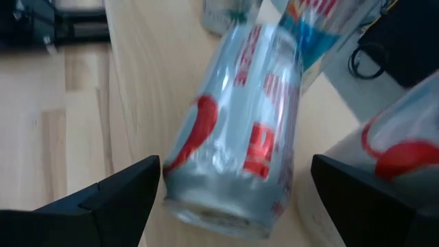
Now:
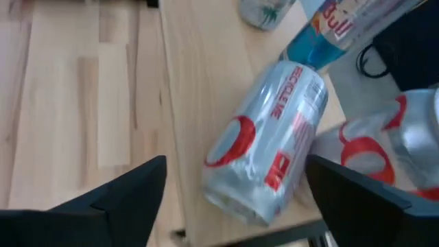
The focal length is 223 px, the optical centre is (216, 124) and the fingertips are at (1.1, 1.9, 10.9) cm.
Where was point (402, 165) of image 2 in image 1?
out of view
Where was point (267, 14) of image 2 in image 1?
[235, 17]
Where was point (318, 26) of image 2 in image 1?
[295, 11]
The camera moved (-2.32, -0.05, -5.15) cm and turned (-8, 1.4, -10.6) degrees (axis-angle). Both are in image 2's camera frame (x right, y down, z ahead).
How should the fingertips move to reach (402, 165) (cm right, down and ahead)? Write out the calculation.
In image 1: out of view, so can't triangulate
Depth ≈ 11.2 cm
Right of the camera = (x - centre x) × depth / focal length = (402 - 216) × 11.2 / 223 = 9.3 cm
Down from the camera = (y - centre y) × depth / focal length = (165 - 124) × 11.2 / 223 = 2.1 cm
Offset = (right, down, depth) - fingertips = (9.3, 2.1, 11.2) - (1.1, 1.9, 10.9) = (8.2, 0.2, 0.3) cm
Is that point where the fingertips would close? no
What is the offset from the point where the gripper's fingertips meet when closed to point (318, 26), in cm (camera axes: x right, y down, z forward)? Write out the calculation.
In image 1: (295, 11)
Lens distortion: small
With the camera's turn undone = (295, 11) rotated by (8, -1.4, 10.6) degrees = (319, -12)
Disparity in y = -12 - 26 = -38 px
Pixels from centre = -12 - 124 = -136 px
Depth = (focal length × move down - pixels from centre × move ahead) / disparity = (223 × (-0.05) - (-136) × (-5.15)) / (-38) = (-11.15 - 700.4) / (-38) = -711.55 / (-38) = 18.7 cm
Right of the camera = (x - centre x) × depth / focal length = (318 - 216) × 18.7 / 223 = 8.6 cm
Down from the camera = (y - centre y) × depth / focal length = (26 - 124) × 18.7 / 223 = -8.2 cm
Offset = (right, down, depth) - fingertips = (8.6, -8.2, 18.7) - (1.1, 1.9, 10.9) = (7.5, -10.1, 7.8) cm
Is that point where the fingertips would close? no
